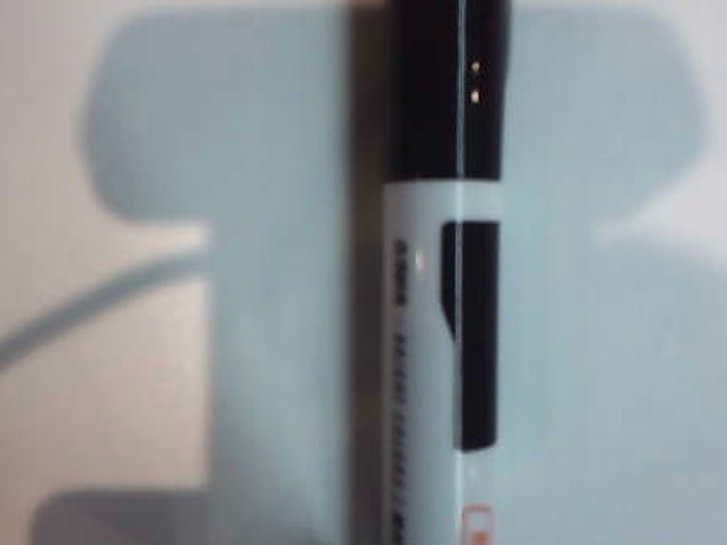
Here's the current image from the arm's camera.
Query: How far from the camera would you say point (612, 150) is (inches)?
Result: ~4.0 in
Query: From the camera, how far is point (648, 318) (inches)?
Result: ~4.0 in
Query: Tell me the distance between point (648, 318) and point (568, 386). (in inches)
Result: ~0.5 in
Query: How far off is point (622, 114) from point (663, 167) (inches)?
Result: ~0.3 in
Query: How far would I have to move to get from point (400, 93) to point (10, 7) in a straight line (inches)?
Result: ~2.1 in
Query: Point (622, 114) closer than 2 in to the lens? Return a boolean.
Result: False
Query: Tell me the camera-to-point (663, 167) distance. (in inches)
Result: ~4.0 in
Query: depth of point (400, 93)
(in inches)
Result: ~3.5 in
